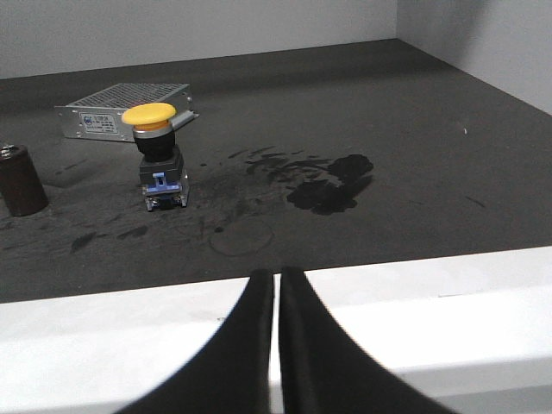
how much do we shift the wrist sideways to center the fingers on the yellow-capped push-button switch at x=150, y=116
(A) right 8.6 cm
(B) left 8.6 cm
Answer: B
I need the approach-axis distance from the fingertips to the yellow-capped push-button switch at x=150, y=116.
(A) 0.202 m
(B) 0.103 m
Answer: A
